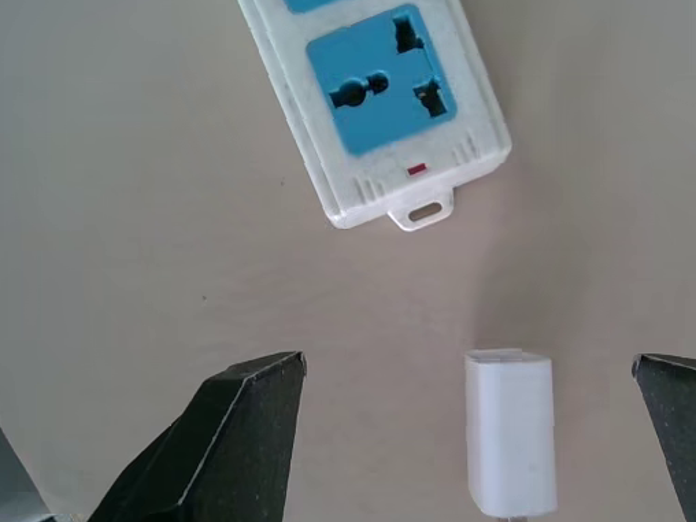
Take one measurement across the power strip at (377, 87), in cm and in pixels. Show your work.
Real size ≈ 5.8 cm
Edge pixels: (289, 124), (476, 47)
Size in pixels = sqrt((476 - 289)^2 + (124 - 47)^2) = 202 px
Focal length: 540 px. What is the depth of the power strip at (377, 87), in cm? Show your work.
Depth = focal length * real size / size in pixels = 540 * 5.8 / 202 = 15.5 cm
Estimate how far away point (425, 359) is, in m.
0.201
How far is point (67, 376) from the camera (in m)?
0.190
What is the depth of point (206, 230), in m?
0.191
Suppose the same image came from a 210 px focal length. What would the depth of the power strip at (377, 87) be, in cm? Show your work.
Depth = focal length * real size / size in pixels = 210 * 5.8 / 202 = 6.0 cm
